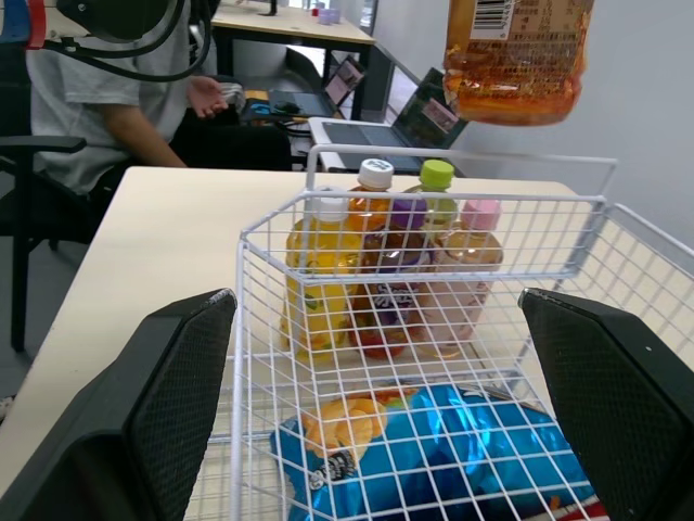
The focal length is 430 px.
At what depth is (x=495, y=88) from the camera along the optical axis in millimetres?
208

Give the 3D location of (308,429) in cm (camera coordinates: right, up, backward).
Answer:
(-2.4, -11.0, -28.0)

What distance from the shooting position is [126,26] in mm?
281

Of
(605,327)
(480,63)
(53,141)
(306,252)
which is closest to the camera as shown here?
(605,327)

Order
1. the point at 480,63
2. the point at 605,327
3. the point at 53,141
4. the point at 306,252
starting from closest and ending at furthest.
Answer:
1. the point at 605,327
2. the point at 480,63
3. the point at 306,252
4. the point at 53,141

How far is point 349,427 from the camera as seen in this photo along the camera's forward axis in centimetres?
25.7

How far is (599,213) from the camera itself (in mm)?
293

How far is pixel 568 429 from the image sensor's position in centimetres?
8.2

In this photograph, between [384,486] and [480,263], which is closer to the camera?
[384,486]

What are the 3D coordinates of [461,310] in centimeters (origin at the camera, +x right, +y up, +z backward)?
(9.9, -4.1, -35.9)

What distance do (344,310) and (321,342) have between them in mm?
45

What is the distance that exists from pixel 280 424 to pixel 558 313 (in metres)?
0.231

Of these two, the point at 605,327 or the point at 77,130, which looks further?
the point at 77,130

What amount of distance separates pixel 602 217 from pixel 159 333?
312mm

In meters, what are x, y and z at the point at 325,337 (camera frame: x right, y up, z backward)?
(-0.016, -0.063, -0.358)

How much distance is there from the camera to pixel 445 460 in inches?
9.29

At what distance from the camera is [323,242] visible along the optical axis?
30.7cm

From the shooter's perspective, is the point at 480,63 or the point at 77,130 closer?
the point at 480,63

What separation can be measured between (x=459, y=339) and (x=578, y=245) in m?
0.137

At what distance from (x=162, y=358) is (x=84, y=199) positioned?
1.130m

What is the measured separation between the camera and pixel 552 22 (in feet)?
0.638

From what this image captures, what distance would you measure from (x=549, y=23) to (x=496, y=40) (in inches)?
0.95

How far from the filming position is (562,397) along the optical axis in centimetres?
8.5
